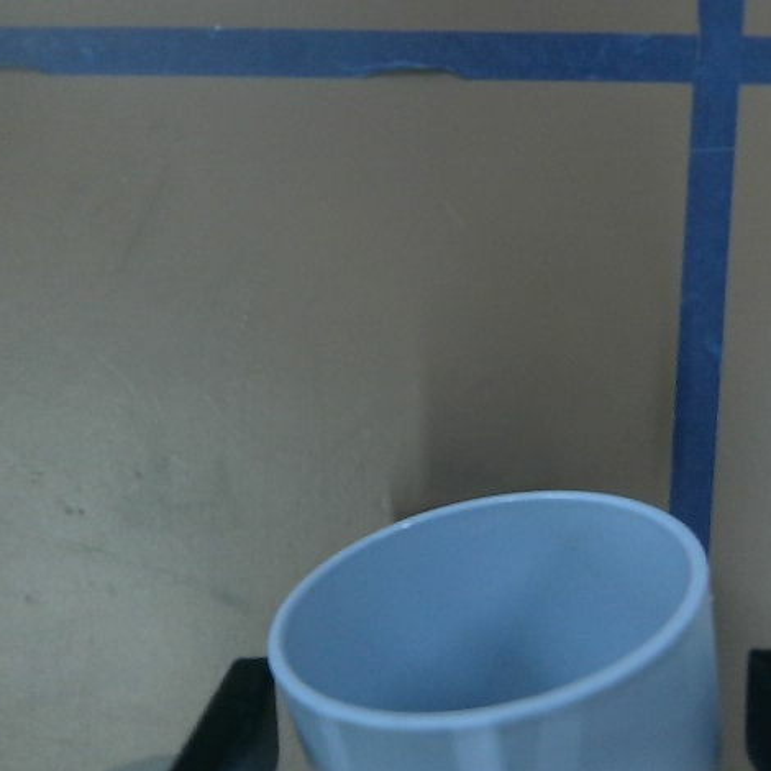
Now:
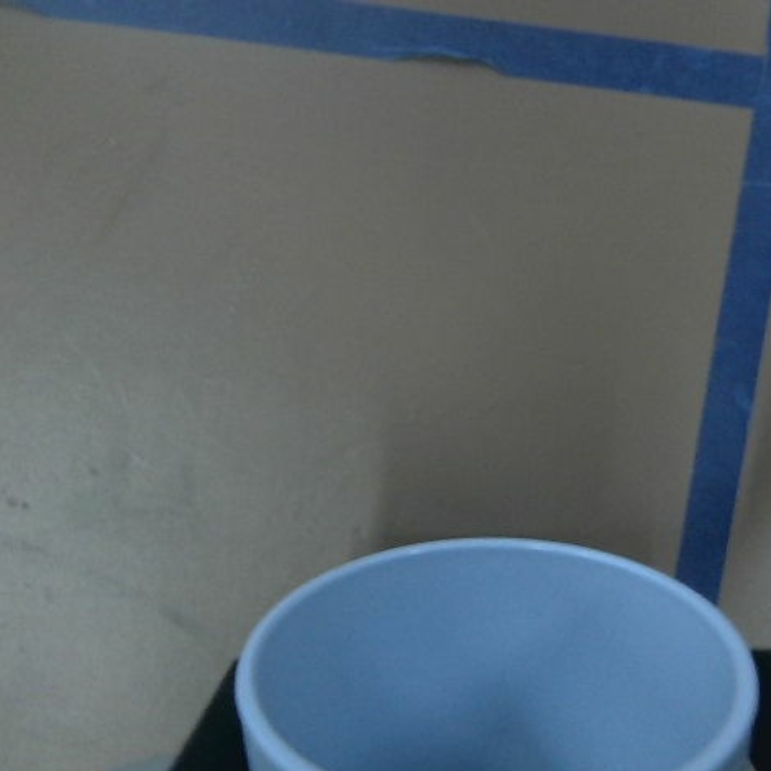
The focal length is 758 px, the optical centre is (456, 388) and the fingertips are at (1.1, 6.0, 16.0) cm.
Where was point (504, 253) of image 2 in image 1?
[481, 238]
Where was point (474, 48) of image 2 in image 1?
[435, 58]
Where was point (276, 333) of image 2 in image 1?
[286, 334]
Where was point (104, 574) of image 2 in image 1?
[157, 566]
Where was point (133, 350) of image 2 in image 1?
[162, 362]
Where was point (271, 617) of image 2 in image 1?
[296, 593]
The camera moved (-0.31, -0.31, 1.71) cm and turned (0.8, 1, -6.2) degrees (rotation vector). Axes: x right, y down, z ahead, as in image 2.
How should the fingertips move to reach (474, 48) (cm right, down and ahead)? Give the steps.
In image 1: (435, 58)
Lens distortion: small
Corrected for the turn = (435, 58) rotated by (-0.8, -1, 6.2) degrees = (457, 69)
Parallax in y = 69 − 48 = 21 px
Pixels from centre = 69 − 388 = -319 px
Depth = (focal length × move down − pixels from centre × move ahead) / parallax = (758 × (-0.31) − (-319) × 1.71) / 21 = (-234.98 − (-545.49)) / 21 = 310.51 / 21 = 14.8 cm
Right of the camera = (x − centre x) × depth / focal length = (474 − 456) × 14.8 / 758 = 0.4 cm
Down from the camera = (y − centre y) × depth / focal length = (48 − 388) × 14.8 / 758 = -6.6 cm
From the fingertips = (right, down, depth) − fingertips = (0.4, -6.6, 14.8) − (1.1, 6.0, 16.0) = (-0.7, -12.6, -1.2) cm
Is that point where the fingertips would close? no
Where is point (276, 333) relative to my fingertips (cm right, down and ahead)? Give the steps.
In image 1: (286, 334)
Lens distortion: small
Corrected for the turn = (286, 334) rotated by (-0.8, -1, 6.2) degrees = (279, 326)
Parallax in y = 326 − 333 = -7 px, too small to triangulate
Estimated depth ≈ 15.5 cm
Right of the camera = (x − centre x) × depth / focal length = (276 − 456) × 15.5 / 758 = -3.7 cm
Down from the camera = (y − centre y) × depth / focal length = (333 − 388) × 15.5 / 758 = -1.1 cm
From the fingertips = (right, down, depth) − fingertips = (-3.7, -1.1, 15.5) − (1.1, 6.0, 16.0) = (-4.8, -7.1, -0.5) cm
Is that point where the fingertips would close? no
